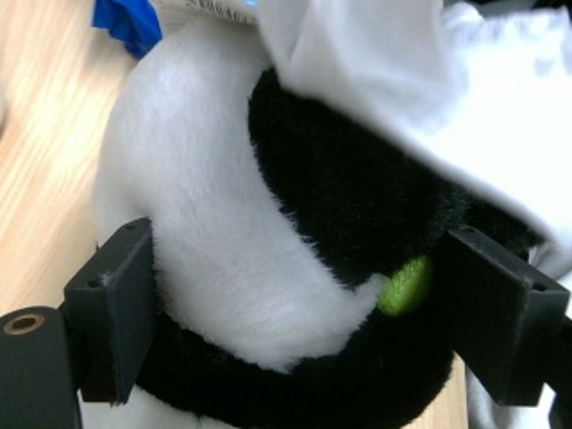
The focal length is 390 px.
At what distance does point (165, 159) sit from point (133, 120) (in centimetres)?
1.6

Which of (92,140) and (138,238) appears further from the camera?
(92,140)

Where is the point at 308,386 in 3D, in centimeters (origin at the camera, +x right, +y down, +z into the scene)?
(0.6, 4.9, 11.0)

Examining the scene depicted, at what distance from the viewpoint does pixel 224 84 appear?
4.34 inches

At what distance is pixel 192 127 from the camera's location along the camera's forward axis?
0.109 metres

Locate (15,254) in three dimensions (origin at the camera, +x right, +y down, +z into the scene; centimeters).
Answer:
(-15.9, 2.4, 21.4)

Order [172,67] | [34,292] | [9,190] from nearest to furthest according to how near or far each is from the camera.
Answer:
1. [172,67]
2. [34,292]
3. [9,190]

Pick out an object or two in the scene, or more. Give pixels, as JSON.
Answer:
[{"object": "tissue", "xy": [487, 115]}]

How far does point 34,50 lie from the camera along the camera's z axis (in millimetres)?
277

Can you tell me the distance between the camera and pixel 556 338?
0.069 m

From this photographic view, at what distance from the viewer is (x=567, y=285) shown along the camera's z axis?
0.331 meters

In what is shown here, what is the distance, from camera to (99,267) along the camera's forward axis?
0.231 feet

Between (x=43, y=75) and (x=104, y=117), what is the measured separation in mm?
59

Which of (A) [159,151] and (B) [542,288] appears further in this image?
(A) [159,151]

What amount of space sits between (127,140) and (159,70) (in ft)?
0.080

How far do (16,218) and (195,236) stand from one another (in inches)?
7.21

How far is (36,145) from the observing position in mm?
246

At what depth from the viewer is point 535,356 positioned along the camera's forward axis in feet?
0.234
